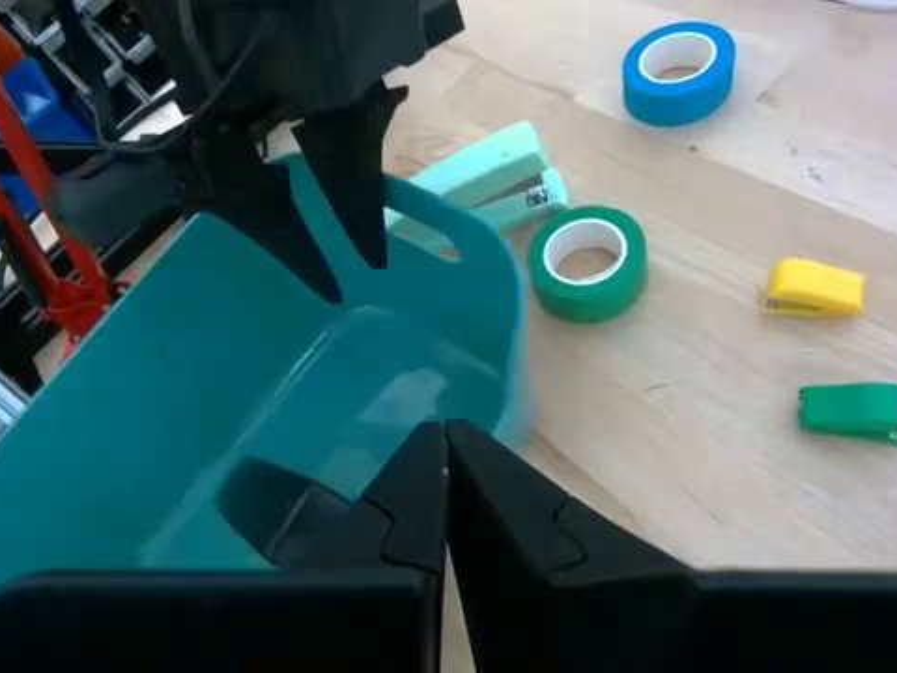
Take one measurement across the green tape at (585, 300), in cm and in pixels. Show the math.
Physical size ≈ 6.5 cm
Opposite edges: (587, 206), (587, 322)
Size in pixels = 322 - 206 = 116 px
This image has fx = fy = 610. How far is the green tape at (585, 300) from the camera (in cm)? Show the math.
Depth = focal length * physical size / size in pixels = 610 * 6.5 / 116 = 34.2 cm
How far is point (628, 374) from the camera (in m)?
0.308
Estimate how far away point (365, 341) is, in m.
0.371
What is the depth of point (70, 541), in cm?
31.5
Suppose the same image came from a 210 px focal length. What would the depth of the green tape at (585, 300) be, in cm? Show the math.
Depth = focal length * physical size / size in pixels = 210 * 6.5 / 116 = 11.8 cm
